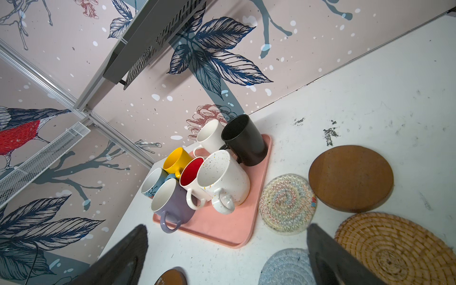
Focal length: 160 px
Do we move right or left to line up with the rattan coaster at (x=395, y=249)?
My answer: right.

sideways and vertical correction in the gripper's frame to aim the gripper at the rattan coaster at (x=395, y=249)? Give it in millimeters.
Move 191 millimeters right and 96 millimeters down.

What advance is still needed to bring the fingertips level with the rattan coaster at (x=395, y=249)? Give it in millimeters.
Looks like 46 millimeters.

